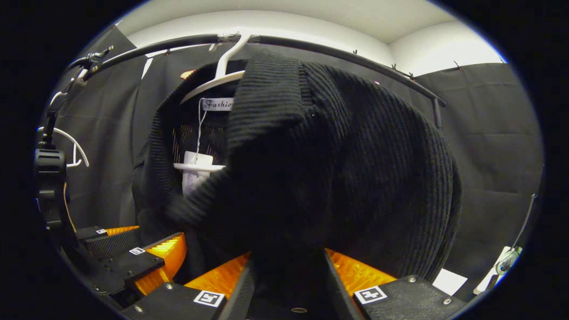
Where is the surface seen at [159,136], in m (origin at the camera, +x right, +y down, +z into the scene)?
(-0.142, -0.033, 0.156)

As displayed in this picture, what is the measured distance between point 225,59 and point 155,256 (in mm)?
209

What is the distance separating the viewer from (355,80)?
97 mm

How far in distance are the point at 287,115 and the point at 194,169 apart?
0.443ft

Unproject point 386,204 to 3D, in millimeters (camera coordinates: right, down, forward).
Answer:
(62, 30, 88)

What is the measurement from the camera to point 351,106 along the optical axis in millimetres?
99

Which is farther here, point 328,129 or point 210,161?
point 210,161

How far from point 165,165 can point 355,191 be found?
19.6 cm

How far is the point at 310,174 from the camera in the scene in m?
0.094

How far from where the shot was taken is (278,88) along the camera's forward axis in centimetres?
8.9

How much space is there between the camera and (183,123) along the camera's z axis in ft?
0.598

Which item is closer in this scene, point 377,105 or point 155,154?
point 377,105

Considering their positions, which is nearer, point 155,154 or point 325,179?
point 325,179

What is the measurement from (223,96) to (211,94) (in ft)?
0.052

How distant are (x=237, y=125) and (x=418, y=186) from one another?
108 millimetres

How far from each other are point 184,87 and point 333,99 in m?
0.163

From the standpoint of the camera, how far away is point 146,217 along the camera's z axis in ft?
0.508

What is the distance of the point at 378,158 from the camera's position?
0.300ft

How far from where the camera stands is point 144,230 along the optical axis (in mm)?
148

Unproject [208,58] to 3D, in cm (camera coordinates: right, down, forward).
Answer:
(-50.6, -78.0, 88.2)

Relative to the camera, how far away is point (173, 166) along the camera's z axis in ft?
0.589
